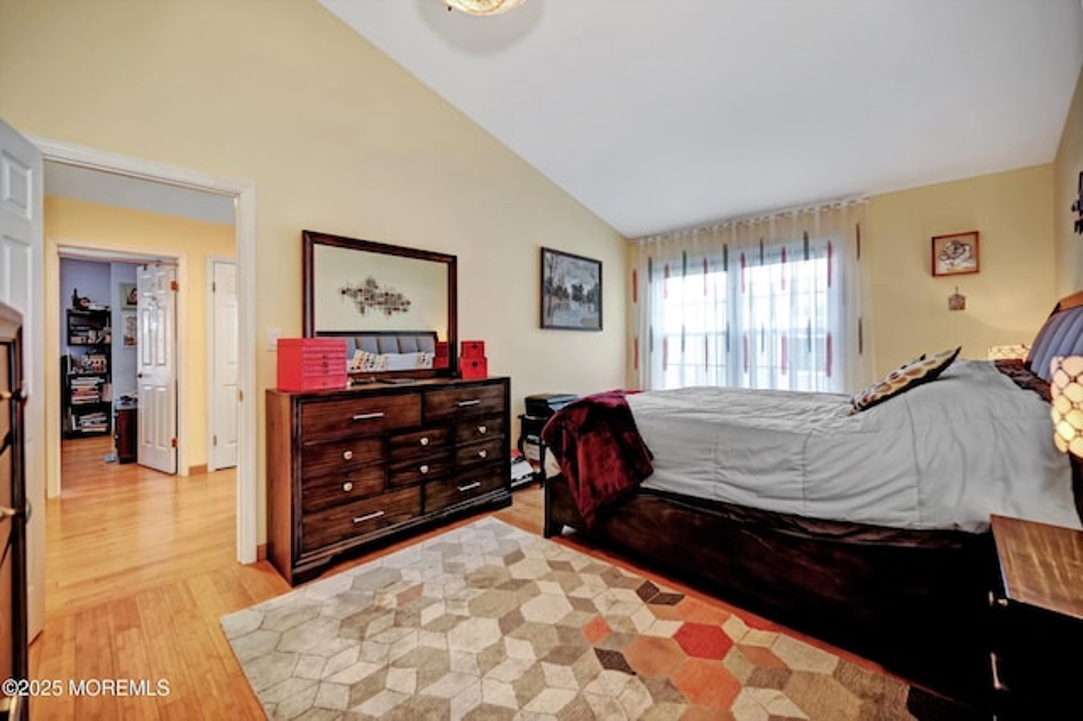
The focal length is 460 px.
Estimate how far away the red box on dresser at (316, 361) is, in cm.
245.1
